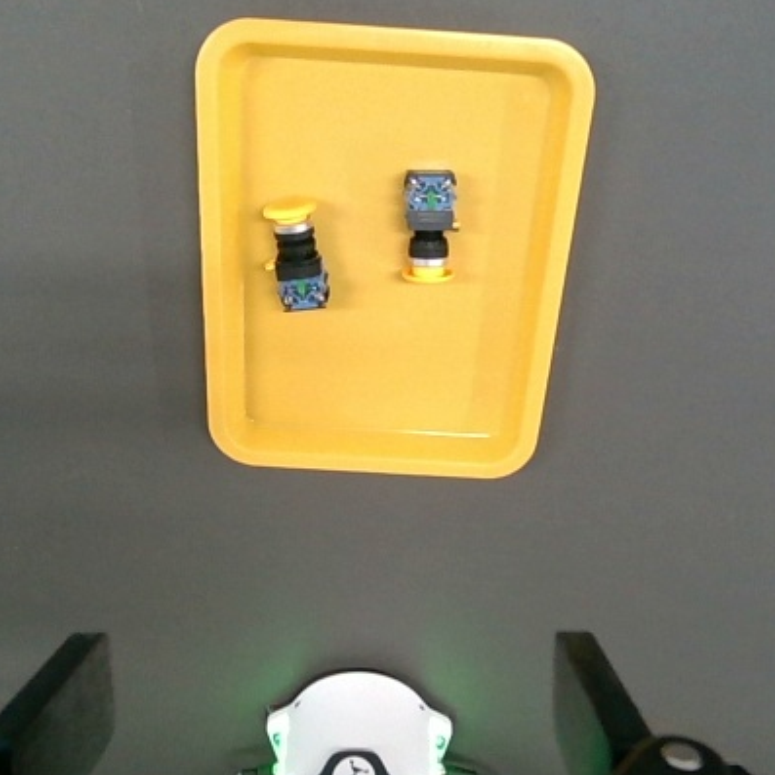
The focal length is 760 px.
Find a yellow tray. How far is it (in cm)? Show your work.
Position in the image: (416, 379)
Edges: (372, 469), (398, 29)
Apparent size = sqrt((398 - 372)**2 + (469 - 29)**2) = 441 px
True size ~ 33.2 cm
Distance = focal length * true size / apparent size = 760 * 33.2 / 441 = 57.2 cm
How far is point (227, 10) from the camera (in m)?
0.51
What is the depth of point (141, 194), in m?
0.56
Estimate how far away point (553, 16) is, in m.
0.51
